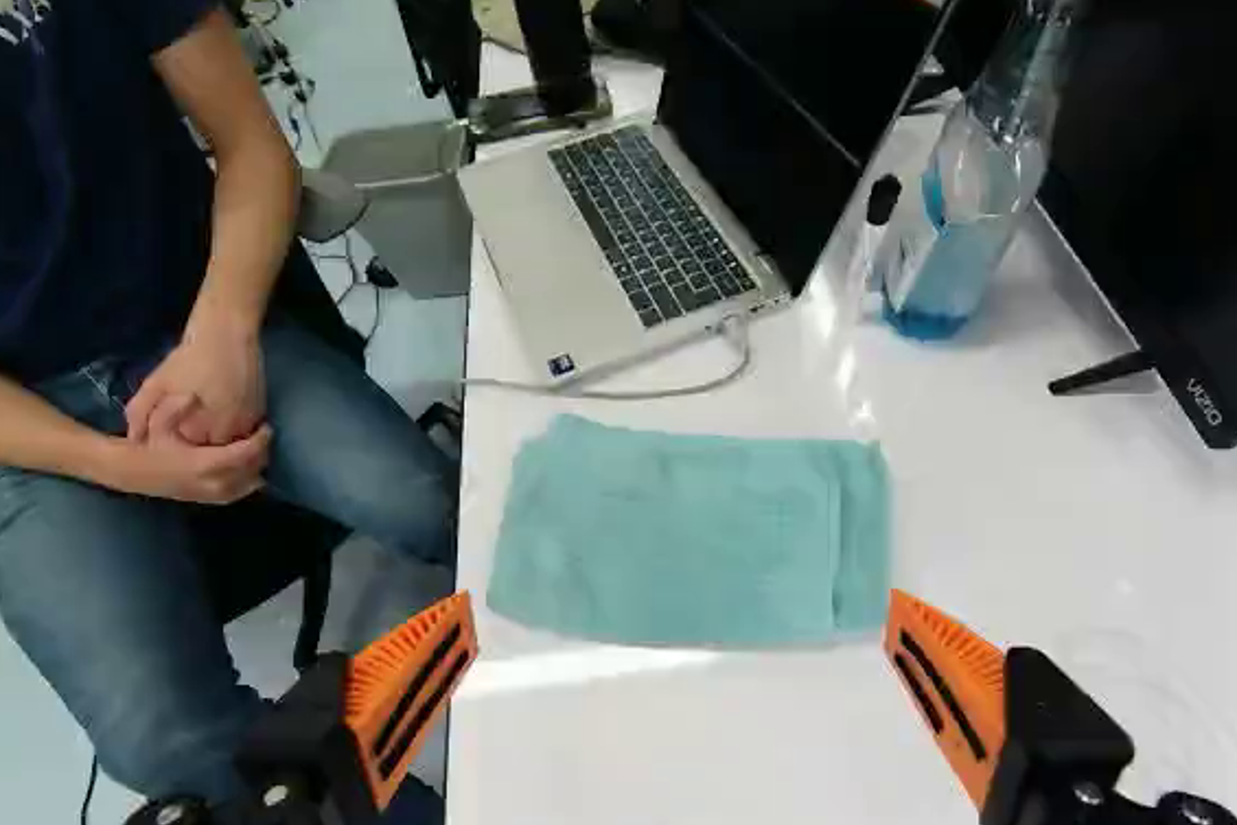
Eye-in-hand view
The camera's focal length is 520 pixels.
Operator: For my lab report, what is the width of the folded green towel at [688, 530] (cm)? No need to be exact. Write numbers in words.
Robot: Fourteen centimetres.
Operator: which of the seated person at [215, 410] and the folded green towel at [688, 530] does the camera see from farther away
Robot: The seated person.
Operator: how long the folded green towel at [688, 530] is (cm)? No need to be exact. Write numbers in words.
Robot: Twenty-four centimetres.
Operator: Based on this photo, what's the distance between the folded green towel at [688, 530] and the laptop at [642, 228] (cm)? No need to be exact. Write numbers in words.
Robot: Thirty centimetres.
Operator: Tell me how far into the scene the laptop at [642, 228] sits, measured from the camera. Answer in cm. No need to be exact. Write numbers in words.
Robot: Forty-seven centimetres.
